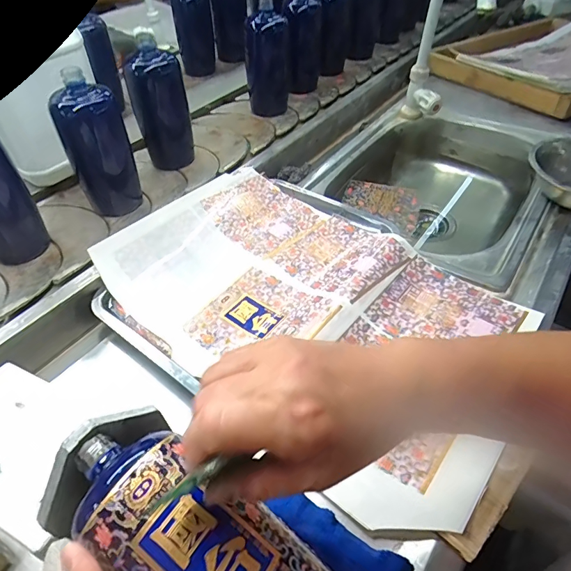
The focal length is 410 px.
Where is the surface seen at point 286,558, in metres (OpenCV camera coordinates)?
(0.001, 0.150, 0.226)

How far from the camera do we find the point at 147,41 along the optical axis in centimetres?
59.7

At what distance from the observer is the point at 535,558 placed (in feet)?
0.954

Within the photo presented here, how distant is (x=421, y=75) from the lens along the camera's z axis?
2.671 feet

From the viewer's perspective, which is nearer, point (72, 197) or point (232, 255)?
point (232, 255)

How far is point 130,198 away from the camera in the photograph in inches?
24.24

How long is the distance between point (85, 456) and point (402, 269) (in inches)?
15.65

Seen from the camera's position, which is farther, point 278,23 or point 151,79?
point 278,23

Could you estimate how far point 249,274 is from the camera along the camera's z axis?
534mm

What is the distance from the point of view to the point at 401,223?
69.1cm

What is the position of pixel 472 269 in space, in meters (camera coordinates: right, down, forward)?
(0.242, -0.021, 0.532)

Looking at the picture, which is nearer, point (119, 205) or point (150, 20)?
point (119, 205)

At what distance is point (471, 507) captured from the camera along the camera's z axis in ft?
1.089

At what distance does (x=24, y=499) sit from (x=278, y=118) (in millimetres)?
745

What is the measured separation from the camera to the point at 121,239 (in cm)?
53.2

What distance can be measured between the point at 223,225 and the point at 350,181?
29.1 cm

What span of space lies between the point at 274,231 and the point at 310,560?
43.1 centimetres

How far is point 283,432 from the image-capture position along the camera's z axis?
176 millimetres

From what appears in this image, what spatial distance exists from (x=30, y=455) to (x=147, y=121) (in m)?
0.499

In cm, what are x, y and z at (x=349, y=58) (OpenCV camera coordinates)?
(16.3, -57.3, 104.0)

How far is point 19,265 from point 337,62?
2.735 ft

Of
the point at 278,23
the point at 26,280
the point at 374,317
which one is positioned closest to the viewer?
the point at 374,317

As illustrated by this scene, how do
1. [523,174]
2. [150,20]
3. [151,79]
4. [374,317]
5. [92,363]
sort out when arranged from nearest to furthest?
[92,363] < [374,317] < [151,79] < [523,174] < [150,20]
